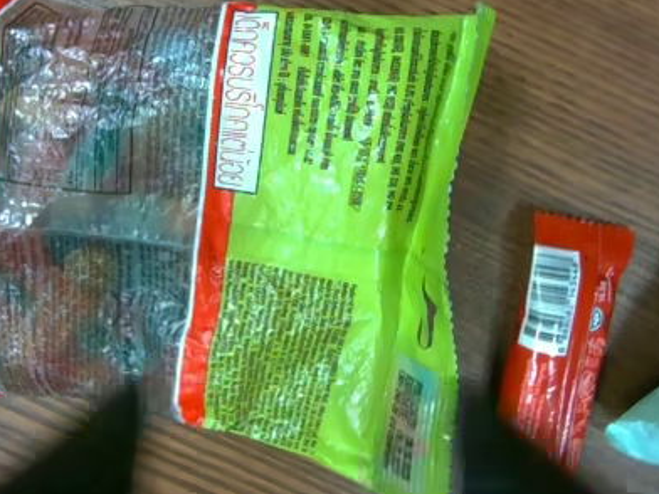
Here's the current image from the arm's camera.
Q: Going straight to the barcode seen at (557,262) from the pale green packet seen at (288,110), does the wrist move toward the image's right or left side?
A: right
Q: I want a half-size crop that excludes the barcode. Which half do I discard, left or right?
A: right
